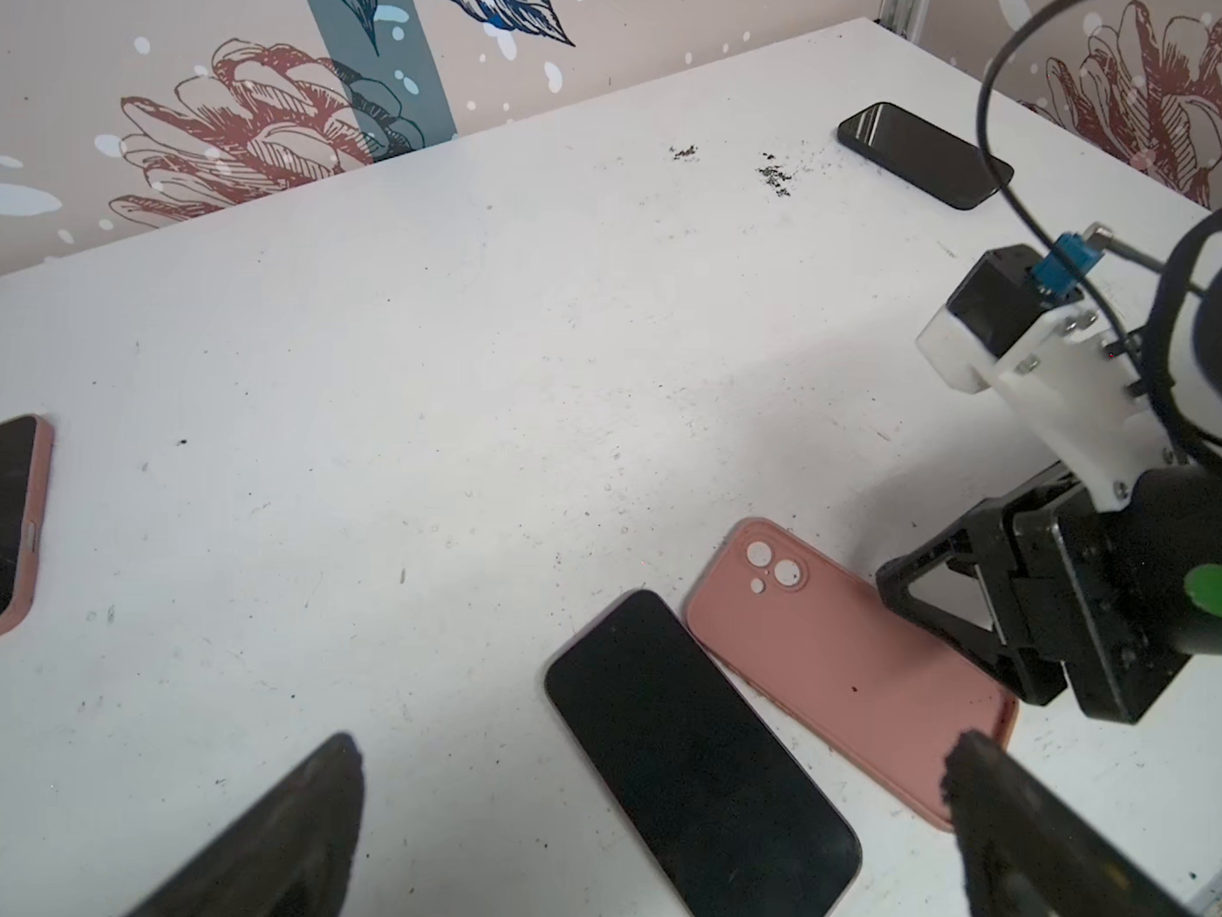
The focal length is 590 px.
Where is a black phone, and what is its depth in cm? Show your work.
Pixel: (899, 140)
Endpoints: (854, 115), (993, 193)
Size in pixels = sqrt((993 - 854)^2 + (193 - 115)^2) = 159 px
True size ≈ 14.8 cm
Distance = focal length * true size / size in pixels = 590 * 14.8 / 159 = 54.9 cm
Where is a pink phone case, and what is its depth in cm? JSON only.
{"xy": [882, 689], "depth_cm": 28.7}
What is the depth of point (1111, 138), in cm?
59.4
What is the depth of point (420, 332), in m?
0.439
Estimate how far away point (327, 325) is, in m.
0.448
